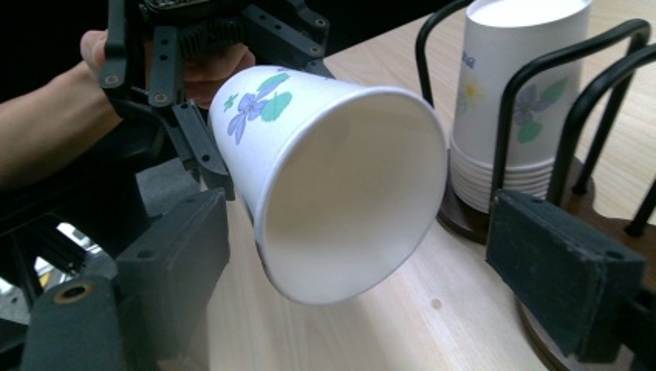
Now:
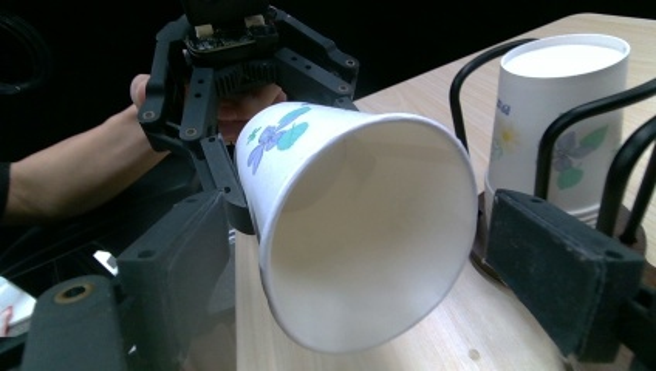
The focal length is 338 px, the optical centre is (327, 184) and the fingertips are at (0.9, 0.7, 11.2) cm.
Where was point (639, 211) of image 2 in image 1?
[591, 163]
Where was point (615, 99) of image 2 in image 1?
[576, 49]
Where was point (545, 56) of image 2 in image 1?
[511, 5]
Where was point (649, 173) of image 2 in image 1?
[602, 126]
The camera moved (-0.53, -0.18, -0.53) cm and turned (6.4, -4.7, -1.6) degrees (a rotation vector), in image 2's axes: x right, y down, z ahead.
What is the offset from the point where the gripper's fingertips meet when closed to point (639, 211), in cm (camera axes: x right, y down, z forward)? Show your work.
Same point in image 1: (591, 163)
Lens distortion: small
Corrected for the turn = (591, 163) rotated by (-6.4, 4.7, 1.6) degrees = (639, 209)
Shift in y = 209 - 211 = -2 px, too small to triangulate
Depth by eye ~ 19.3 cm
Right of the camera ~ 18.1 cm
Down from the camera ~ 1.5 cm
From the fingertips = (right, down, depth) - fingertips = (18.1, 1.5, 19.3) - (0.9, 0.7, 11.2) = (17.2, 0.8, 8.1) cm
Would closing now pinch that exact spot? no
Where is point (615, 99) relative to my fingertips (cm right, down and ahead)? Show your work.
Same point in image 1: (576, 49)
Lens distortion: small
Corrected for the turn = (576, 49) rotated by (-6.4, 4.7, 1.6) degrees = (614, 91)
Shift in y = 91 - 99 = -8 px, too small to triangulate
Depth by eye ~ 13.7 cm
Right of the camera = (x - centre x) * depth / focal length = (615 - 327) * 13.7 / 338 = 11.7 cm
Down from the camera = (y - centre y) * depth / focal length = (99 - 184) * 13.7 / 338 = -3.4 cm
From the fingertips = (right, down, depth) - fingertips = (11.7, -3.4, 13.7) - (0.9, 0.7, 11.2) = (10.8, -4.1, 2.5) cm
Would closing now pinch that exact spot? no
